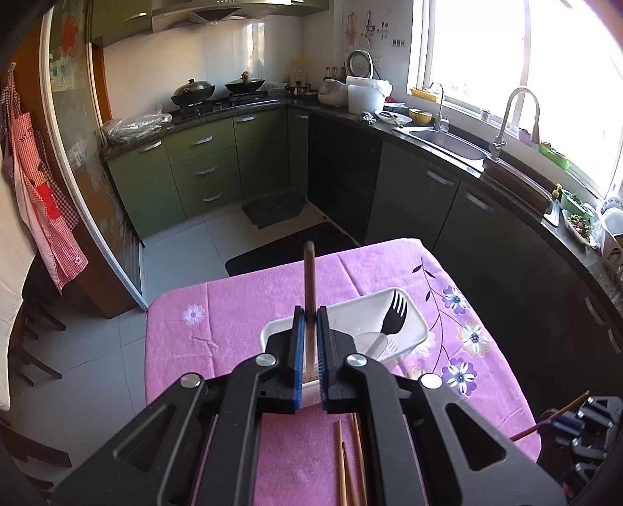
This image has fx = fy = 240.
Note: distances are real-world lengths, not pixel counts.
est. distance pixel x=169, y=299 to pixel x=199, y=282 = 1014 millimeters
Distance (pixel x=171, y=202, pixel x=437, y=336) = 1699 millimeters
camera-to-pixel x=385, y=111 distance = 1072 millimeters
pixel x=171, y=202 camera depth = 1459 millimeters
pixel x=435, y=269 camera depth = 452 millimeters
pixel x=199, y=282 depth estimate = 1327 millimeters
